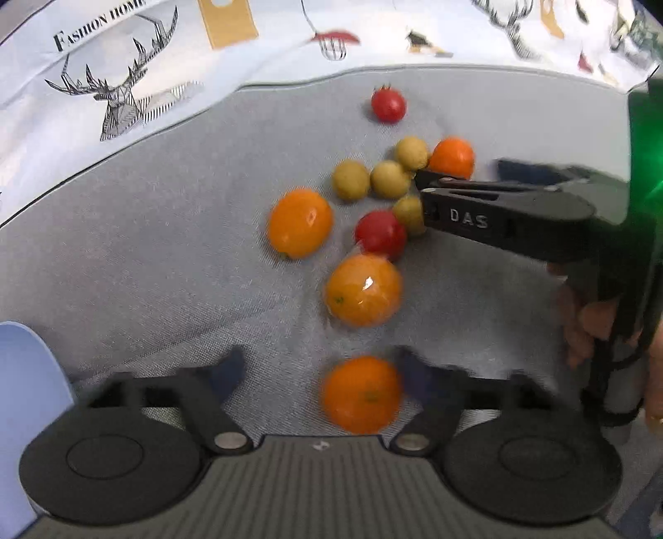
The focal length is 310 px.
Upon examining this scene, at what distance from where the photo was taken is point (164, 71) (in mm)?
271

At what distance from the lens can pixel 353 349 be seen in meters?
0.157

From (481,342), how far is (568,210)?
0.091m

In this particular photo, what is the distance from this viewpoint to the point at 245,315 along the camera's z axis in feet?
0.541

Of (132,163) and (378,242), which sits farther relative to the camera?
(132,163)

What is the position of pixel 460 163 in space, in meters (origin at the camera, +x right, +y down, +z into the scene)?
(0.093, -0.077, 0.185)

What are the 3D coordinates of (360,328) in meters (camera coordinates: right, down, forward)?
(0.020, 0.027, 0.162)

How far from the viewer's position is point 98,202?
0.200m

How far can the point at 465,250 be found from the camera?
18.1cm

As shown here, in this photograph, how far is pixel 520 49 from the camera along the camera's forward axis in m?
0.334

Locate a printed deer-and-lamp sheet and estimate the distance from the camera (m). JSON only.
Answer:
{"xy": [124, 83], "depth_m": 0.262}

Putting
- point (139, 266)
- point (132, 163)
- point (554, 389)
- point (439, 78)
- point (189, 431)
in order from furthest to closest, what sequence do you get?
point (439, 78)
point (132, 163)
point (139, 266)
point (554, 389)
point (189, 431)

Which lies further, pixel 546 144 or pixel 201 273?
pixel 546 144

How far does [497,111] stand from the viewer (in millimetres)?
249

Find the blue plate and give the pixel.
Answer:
(25,406)

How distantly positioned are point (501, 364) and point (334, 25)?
406 millimetres

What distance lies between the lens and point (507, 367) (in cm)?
14.9

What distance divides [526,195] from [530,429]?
0.336 feet

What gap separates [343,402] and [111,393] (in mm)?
95
